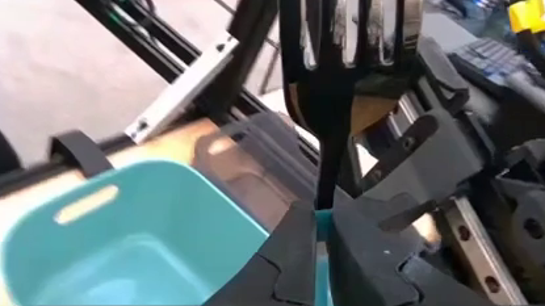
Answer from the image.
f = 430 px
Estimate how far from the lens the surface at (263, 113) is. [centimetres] 51.7 cm
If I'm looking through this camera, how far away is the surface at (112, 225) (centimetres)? 32.8 cm
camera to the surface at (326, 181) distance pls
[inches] 4.1 in
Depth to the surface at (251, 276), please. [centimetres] 6.7 cm
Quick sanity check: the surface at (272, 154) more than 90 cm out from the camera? no
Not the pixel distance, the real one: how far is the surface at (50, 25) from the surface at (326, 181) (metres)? 2.176 m
